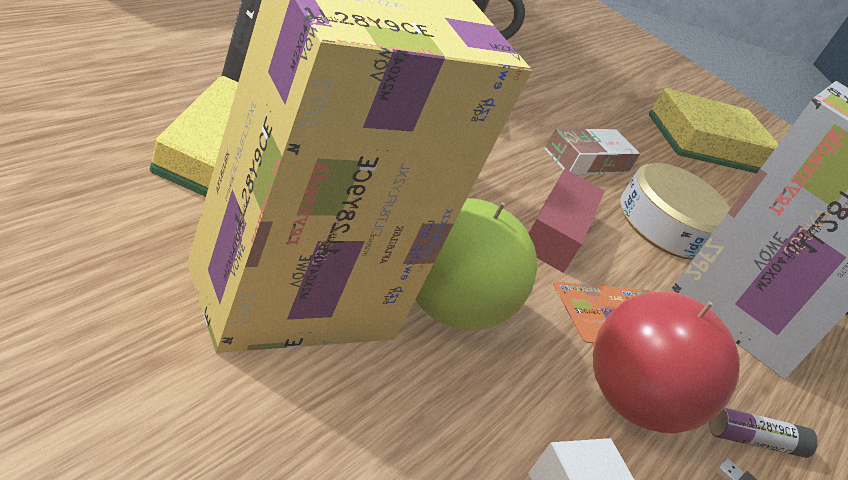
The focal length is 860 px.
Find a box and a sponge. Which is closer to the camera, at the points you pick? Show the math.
Box: at (591, 151), depth ≈ 69.4 cm
Sponge: at (712, 131), depth ≈ 80.1 cm
Depths: 69.4 < 80.1
Answer: box
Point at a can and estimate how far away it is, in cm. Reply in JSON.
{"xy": [672, 208], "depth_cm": 64.3}
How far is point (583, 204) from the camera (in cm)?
61.3
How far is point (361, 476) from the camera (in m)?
0.396
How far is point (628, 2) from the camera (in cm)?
397.7
